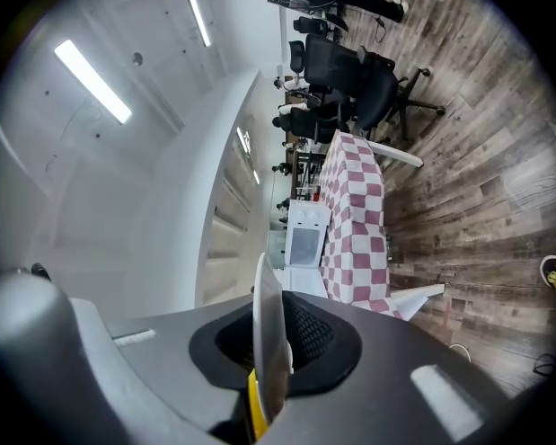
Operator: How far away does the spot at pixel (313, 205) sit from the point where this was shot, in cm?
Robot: 81 centimeters
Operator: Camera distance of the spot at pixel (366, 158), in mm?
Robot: 638 millimeters
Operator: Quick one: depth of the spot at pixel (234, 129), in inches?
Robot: 88 inches
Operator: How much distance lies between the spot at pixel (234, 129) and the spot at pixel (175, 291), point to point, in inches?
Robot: 115 inches
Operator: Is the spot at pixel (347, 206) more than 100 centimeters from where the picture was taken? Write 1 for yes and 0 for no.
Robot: 0
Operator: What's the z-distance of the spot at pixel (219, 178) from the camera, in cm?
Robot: 201 centimeters
